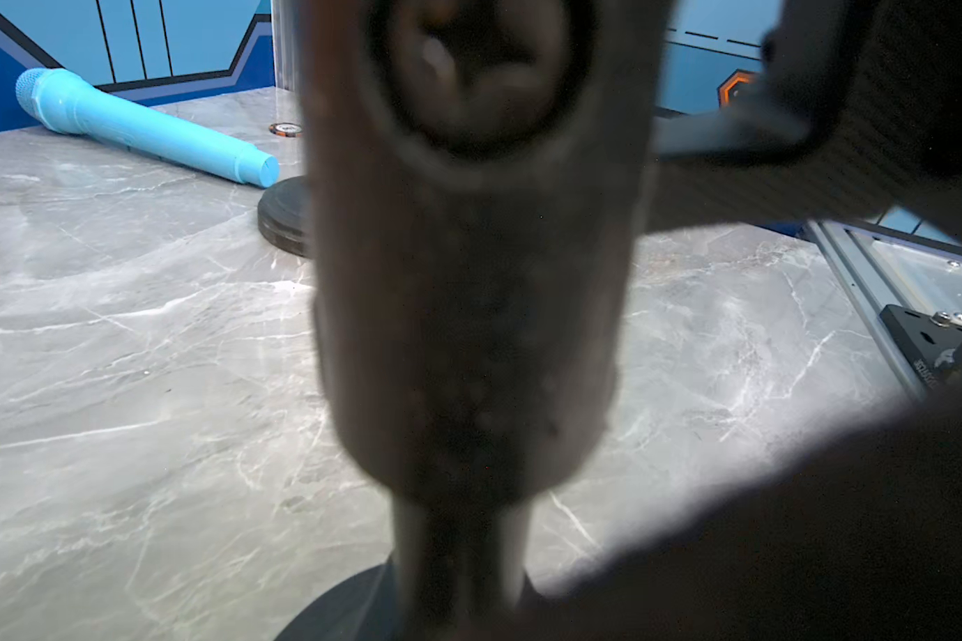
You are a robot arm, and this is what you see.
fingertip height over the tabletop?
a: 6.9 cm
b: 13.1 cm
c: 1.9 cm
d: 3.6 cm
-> a: 6.9 cm
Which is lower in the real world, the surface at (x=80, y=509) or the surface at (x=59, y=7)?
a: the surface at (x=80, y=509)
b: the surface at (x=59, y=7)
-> a: the surface at (x=80, y=509)
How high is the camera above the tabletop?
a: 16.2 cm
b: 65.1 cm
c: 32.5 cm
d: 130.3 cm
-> a: 16.2 cm
